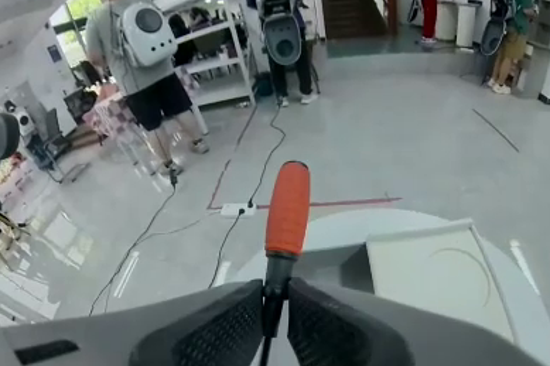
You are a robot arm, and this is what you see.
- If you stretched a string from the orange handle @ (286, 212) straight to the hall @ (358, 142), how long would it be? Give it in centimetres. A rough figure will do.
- Estimated: 157cm.
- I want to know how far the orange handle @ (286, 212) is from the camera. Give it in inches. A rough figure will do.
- The orange handle @ (286, 212) sits about 5in away.
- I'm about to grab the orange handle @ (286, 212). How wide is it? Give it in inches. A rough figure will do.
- It measures about 1in.
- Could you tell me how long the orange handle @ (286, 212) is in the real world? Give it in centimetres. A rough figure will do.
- 5cm end to end.
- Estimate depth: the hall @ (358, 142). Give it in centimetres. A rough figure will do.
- 155cm from the camera.
